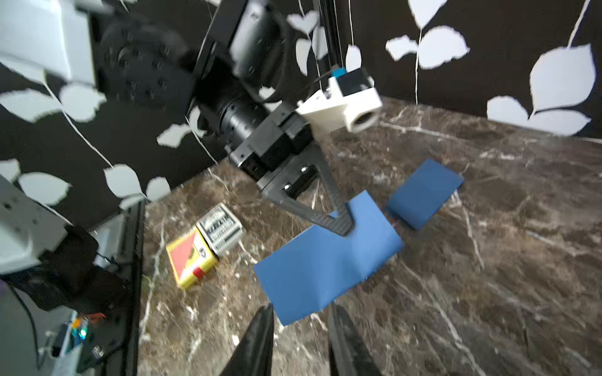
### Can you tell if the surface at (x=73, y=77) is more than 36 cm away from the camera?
no

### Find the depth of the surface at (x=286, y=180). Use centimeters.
18.8 cm

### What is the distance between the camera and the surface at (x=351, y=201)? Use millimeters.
189 mm

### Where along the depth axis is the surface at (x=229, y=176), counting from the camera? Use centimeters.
56.5 cm

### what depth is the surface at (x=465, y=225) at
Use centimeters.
29.0 cm

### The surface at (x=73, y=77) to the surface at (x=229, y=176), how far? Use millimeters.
417 mm

